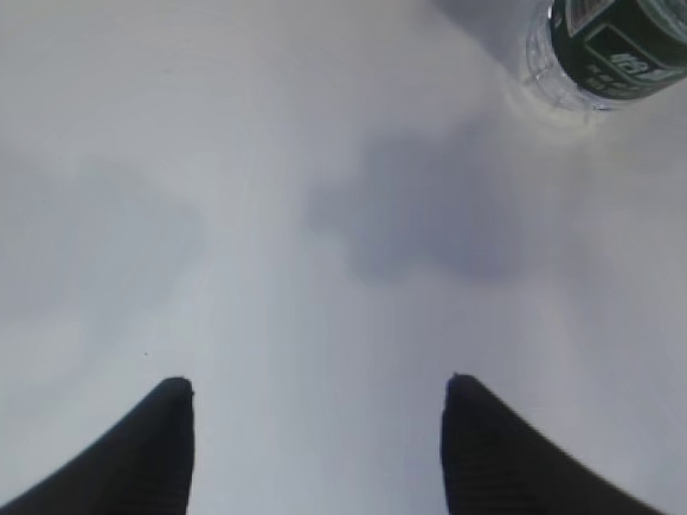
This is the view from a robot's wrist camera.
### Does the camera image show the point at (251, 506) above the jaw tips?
no

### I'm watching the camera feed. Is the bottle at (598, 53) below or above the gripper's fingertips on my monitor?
above

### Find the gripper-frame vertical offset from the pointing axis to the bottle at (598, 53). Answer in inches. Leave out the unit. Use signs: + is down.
-2.7

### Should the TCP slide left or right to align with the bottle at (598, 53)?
right

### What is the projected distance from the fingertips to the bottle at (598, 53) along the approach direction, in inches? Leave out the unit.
5.0

